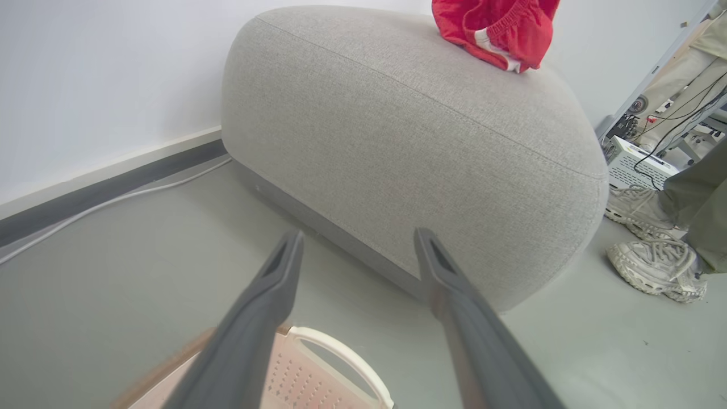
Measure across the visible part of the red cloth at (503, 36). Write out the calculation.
Real size ≈ 14.0 cm
Opposite edges: (442, 36), (551, 36)
Apparent size = 551 - 442 = 109 px
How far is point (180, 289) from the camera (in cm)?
40.1
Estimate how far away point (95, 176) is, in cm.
44.1
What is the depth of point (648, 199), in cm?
90.9
